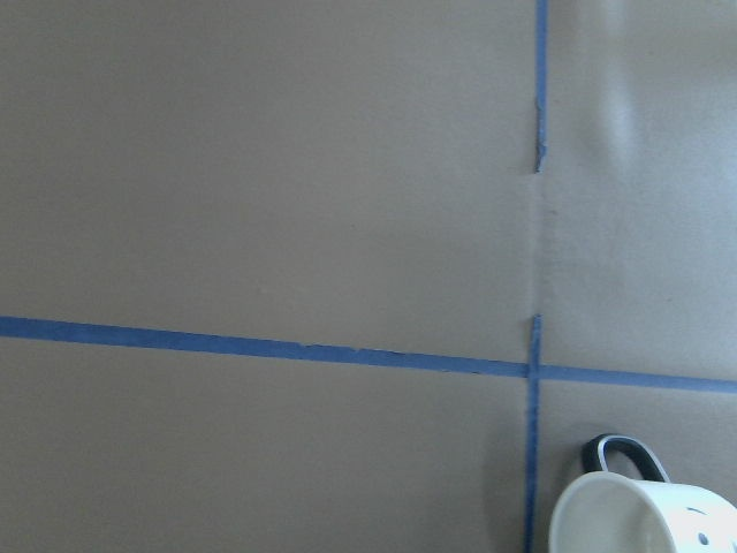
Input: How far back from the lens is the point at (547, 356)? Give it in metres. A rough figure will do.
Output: 0.39
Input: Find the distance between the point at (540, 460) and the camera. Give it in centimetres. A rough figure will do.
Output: 37
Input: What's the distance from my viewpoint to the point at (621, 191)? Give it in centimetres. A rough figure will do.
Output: 44
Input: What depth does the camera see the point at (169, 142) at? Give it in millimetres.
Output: 302
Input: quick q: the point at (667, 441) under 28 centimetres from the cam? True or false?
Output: False
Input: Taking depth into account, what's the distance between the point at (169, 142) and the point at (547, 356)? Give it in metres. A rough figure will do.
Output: 0.29
